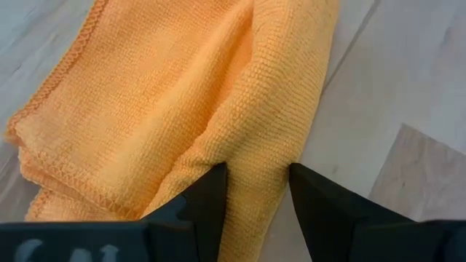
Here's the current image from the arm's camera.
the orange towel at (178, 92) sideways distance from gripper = Left by 0.04 meters.
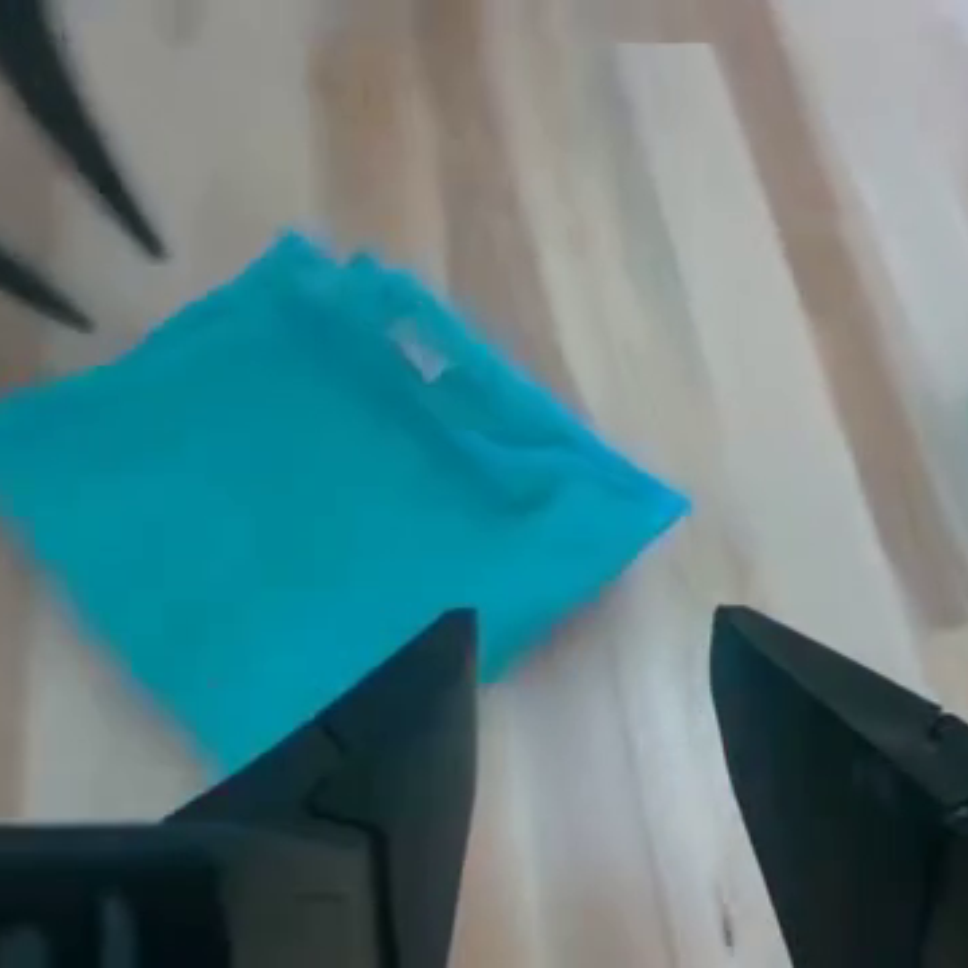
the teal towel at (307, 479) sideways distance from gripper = Left by 0.07 meters.
